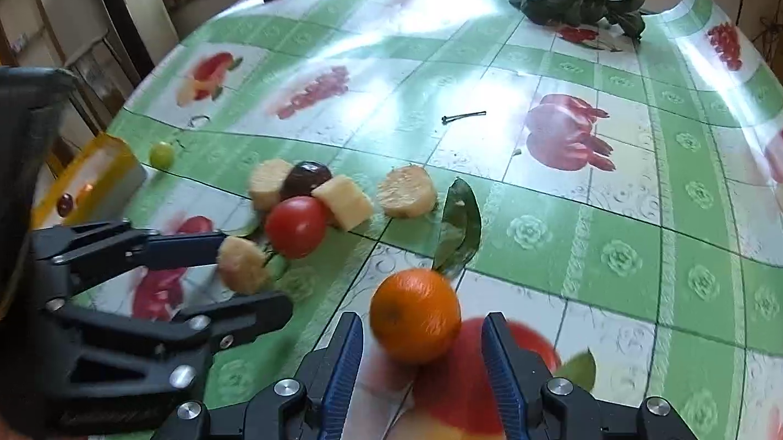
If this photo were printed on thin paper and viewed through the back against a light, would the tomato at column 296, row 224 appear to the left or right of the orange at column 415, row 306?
right
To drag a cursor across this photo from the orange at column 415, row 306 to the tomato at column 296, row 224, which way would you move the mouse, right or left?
left
